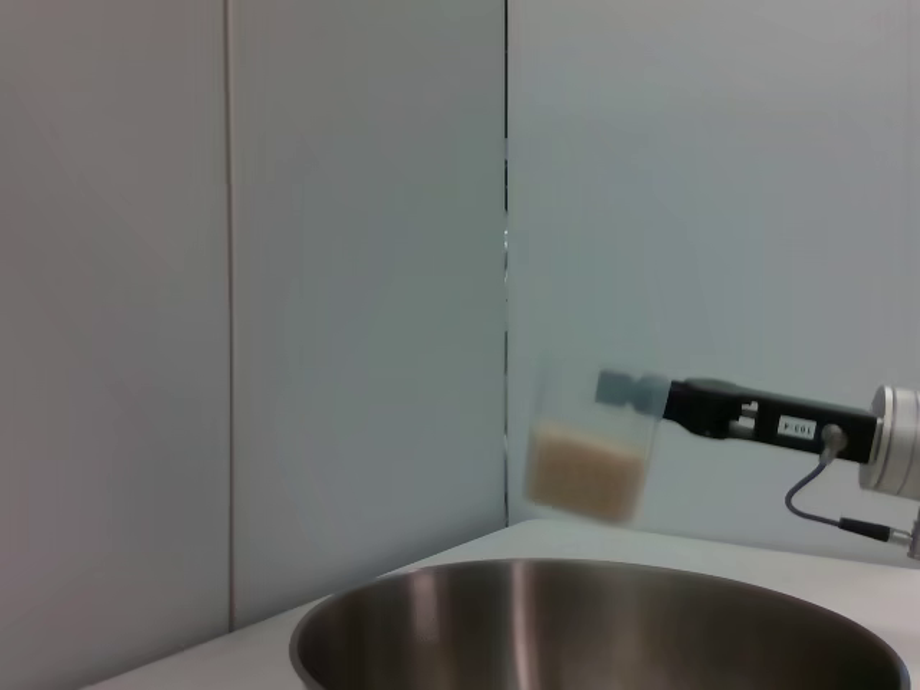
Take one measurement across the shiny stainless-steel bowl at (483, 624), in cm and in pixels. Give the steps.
Physical size ~ 21.7 cm
Edge pixels: (299, 625), (856, 625)
Size in the image = 856 - 299 = 557 px
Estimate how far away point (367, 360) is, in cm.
72.1
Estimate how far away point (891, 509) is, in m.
0.74
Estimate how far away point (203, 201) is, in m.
0.57
